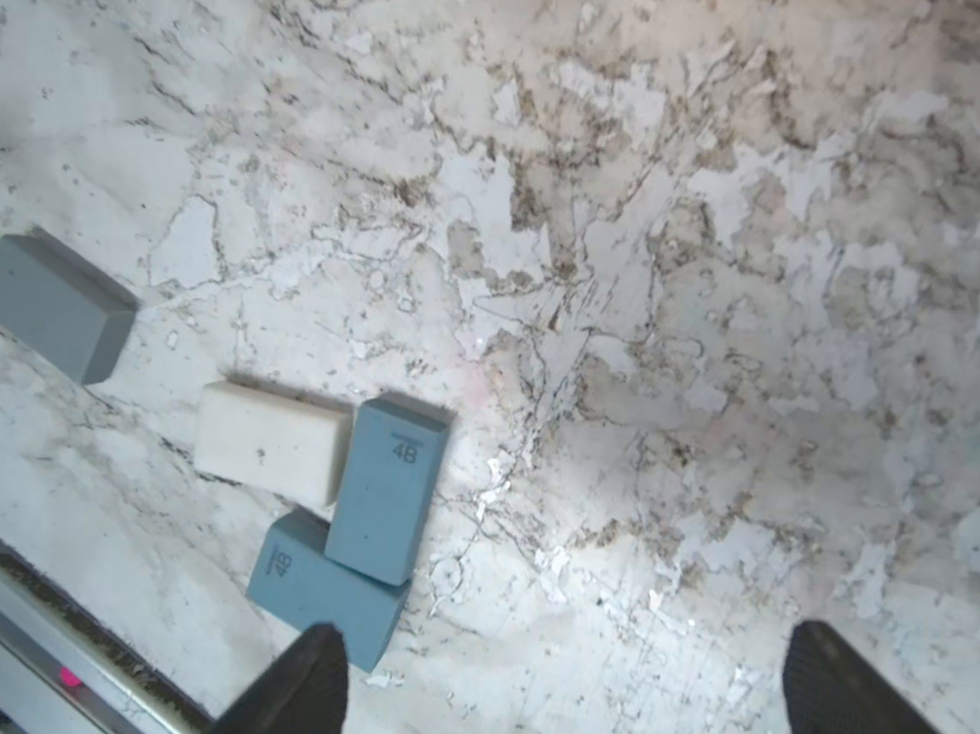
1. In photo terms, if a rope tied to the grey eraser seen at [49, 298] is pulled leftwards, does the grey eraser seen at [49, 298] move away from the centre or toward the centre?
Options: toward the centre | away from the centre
away from the centre
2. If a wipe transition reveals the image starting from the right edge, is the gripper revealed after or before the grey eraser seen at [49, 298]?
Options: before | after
before
